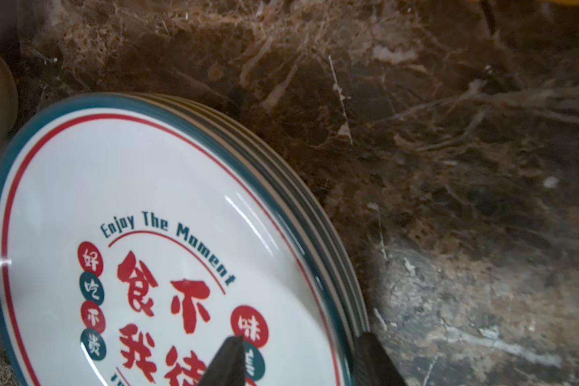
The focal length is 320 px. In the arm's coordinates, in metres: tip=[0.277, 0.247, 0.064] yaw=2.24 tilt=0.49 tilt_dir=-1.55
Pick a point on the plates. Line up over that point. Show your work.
Plates: at (142, 210)
Going straight down, the gripper lands at: (311, 326)
Offset right in the picture ≈ -0.081 m
Offset up in the picture ≈ 0.026 m
Picture right, in the arm's axes = (cos(yaw), sin(yaw)) = (cos(2.24), sin(2.24)) = (-0.620, 0.784)
Picture up, in the arm's axes = (-sin(yaw), cos(yaw)) = (-0.784, -0.620)
Move = offset right × picture right + offset up × picture up = -0.081 × (-0.620, 0.784) + 0.026 × (-0.784, -0.620) = (0.030, -0.080) m
New position = tip + move = (0.277, 0.247) + (0.030, -0.080) = (0.307, 0.167) m
Distance to move = √(0.030² + (-0.080)²) = 0.085 m
Lined up already (within 0.02 m)? 0.085 ≥ 0.02, so no
